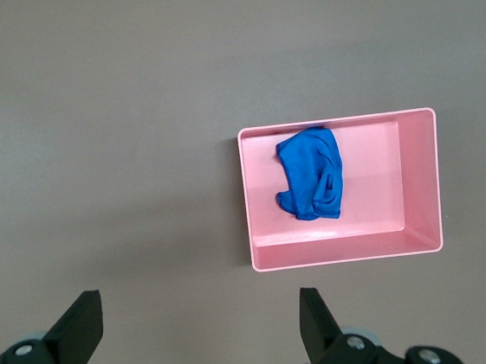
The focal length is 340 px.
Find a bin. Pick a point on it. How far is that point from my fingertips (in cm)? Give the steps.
Where the fingertips would meet: at (200, 295), depth ≈ 16.4 cm
Bin: at (333, 254), depth ≈ 59.4 cm
Ahead = object depth − fingertip depth = 59.4 − 16.4 = 43.0 cm
Right of the fingertips ≈ 20.8 cm
Down from the fingertips ≈ 8.5 cm
Distance = √(ahead² + right² + down²) = √(43.0² + 20.8² + 8.5²) = 48.5 cm
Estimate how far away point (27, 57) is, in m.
0.630
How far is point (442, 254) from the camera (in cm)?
65.8
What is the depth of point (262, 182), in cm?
64.7
